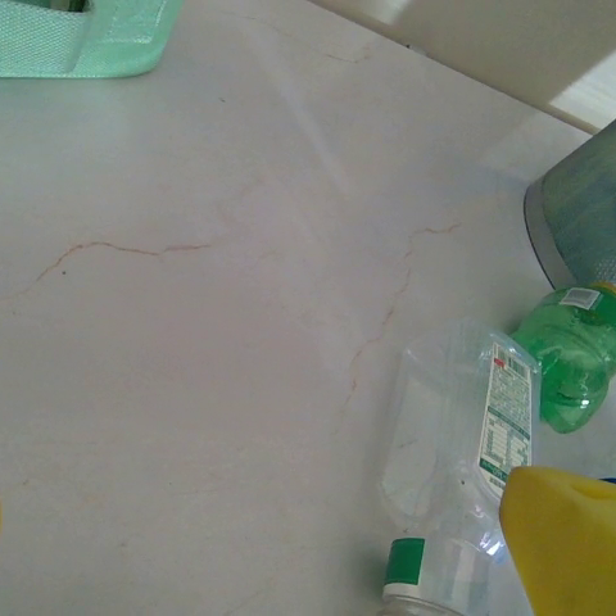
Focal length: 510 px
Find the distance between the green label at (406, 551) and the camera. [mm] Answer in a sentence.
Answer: The estimated depth of the green label at (406, 551) from the camera is 209 mm.
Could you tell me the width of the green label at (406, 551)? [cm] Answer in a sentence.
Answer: The width of the green label at (406, 551) is 1.3 cm.
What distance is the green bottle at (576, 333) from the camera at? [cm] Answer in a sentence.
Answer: The distance between the lens and the green bottle at (576, 333) is 29.9 cm.
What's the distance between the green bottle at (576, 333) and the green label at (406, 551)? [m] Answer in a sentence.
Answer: The straight-line distance between the green bottle at (576, 333) and the green label at (406, 551) is 0.181 m.
